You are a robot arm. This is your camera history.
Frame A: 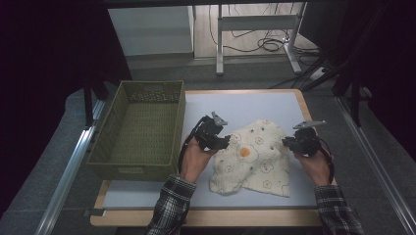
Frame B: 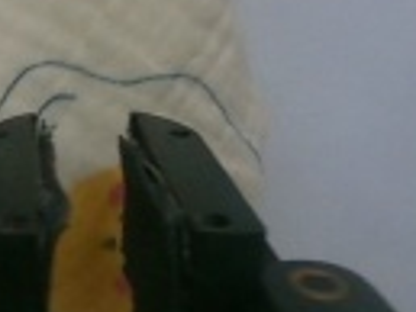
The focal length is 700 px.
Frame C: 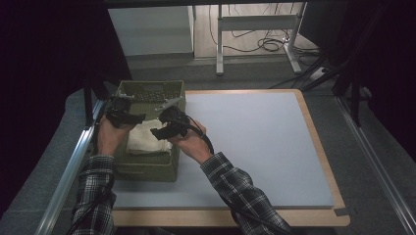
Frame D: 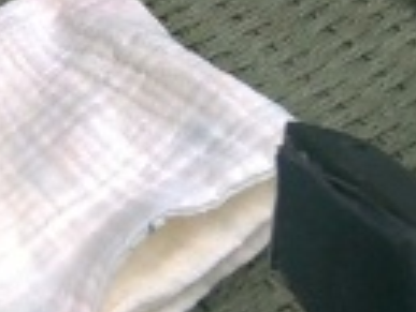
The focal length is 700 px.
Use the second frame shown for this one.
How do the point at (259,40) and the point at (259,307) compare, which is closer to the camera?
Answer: the point at (259,307)
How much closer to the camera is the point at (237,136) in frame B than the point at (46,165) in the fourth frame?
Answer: 7.3 cm
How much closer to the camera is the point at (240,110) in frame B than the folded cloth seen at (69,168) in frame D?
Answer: 7.1 cm
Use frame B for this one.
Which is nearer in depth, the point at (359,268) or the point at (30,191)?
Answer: the point at (30,191)
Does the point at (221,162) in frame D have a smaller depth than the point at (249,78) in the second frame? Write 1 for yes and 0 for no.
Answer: 0
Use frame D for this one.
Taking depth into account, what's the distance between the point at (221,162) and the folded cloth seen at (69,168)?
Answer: about 5.2 cm
